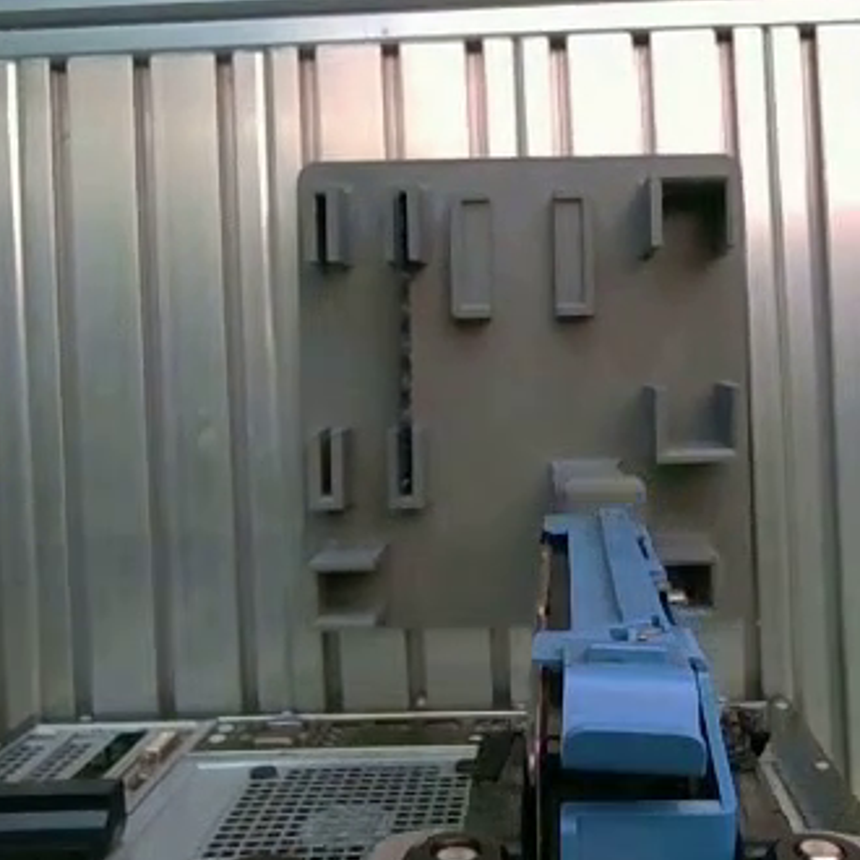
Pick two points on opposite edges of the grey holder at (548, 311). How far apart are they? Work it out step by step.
Actual size ≈ 20.6 cm
Opposite edges: (520, 162), (529, 608)
Size in the image = √((529 - 520)² + (608 - 162)²) = 446 px
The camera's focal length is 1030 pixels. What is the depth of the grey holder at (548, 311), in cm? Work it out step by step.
Distance = focal length × actual size / size in the image = 1030 × 20.6 / 446 = 47.6 cm
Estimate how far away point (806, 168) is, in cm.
49.0
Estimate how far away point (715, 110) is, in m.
0.488
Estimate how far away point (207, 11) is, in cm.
48.8
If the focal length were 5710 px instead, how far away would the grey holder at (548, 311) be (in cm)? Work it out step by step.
Distance = focal length × actual size / size in the image = 5710 × 20.6 / 446 = 263.7 cm
